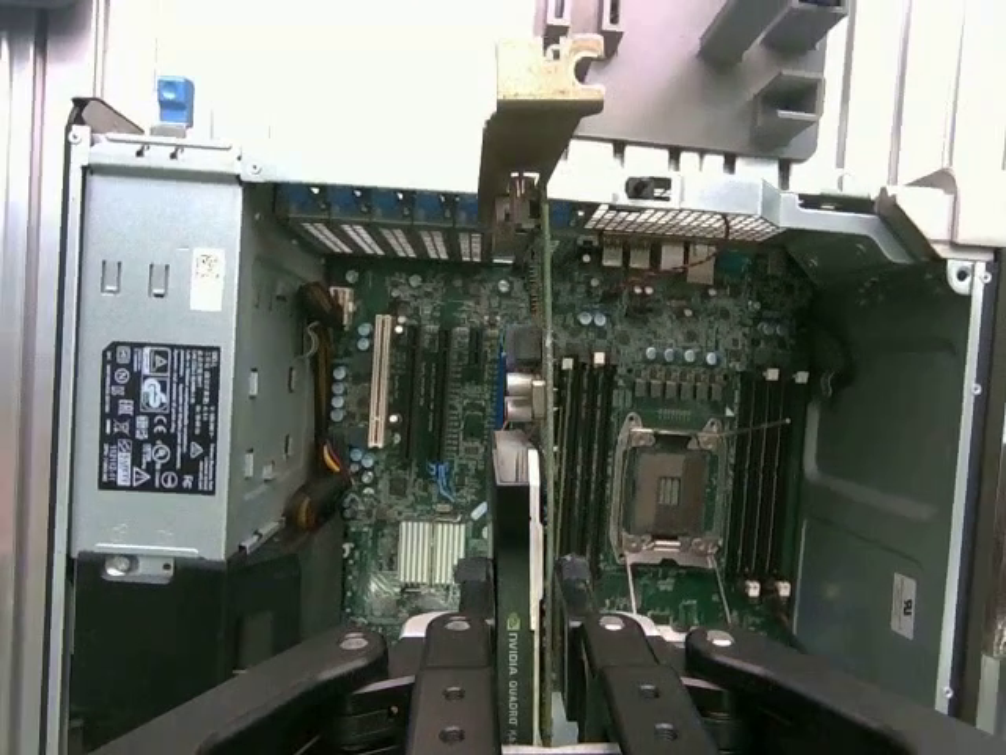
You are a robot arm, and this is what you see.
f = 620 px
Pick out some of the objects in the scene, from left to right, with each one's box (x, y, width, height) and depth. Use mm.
1. grey power supply: [72, 143, 249, 420]; 264 mm
2. green motherboard: [330, 247, 480, 392]; 406 mm

